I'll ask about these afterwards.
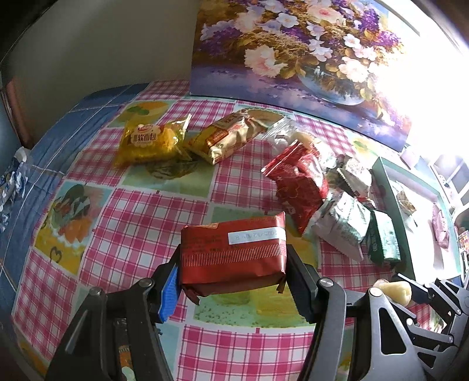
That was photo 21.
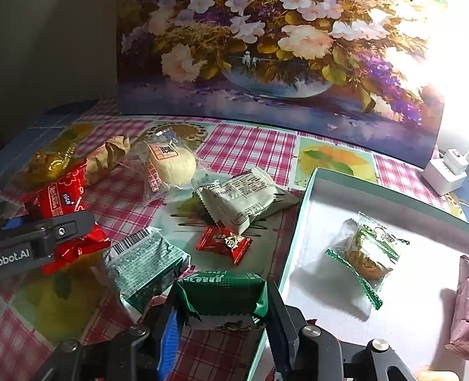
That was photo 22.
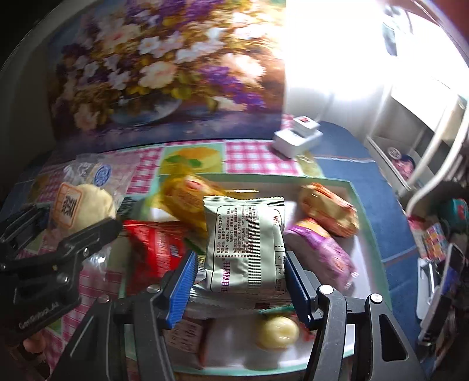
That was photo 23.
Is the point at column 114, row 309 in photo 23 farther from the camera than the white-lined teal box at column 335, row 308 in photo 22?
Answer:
Nope.
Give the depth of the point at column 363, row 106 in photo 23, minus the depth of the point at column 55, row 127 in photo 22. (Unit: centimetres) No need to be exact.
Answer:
-8 centimetres.
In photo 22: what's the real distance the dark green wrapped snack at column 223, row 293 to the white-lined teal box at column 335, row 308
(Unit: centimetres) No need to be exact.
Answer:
Approx. 11 centimetres.
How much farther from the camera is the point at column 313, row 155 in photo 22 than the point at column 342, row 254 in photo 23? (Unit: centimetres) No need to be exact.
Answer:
14 centimetres.
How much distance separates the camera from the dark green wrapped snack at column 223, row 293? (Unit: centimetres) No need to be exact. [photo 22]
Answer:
Approx. 10 centimetres.
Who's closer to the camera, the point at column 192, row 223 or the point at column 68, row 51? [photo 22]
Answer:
The point at column 192, row 223.
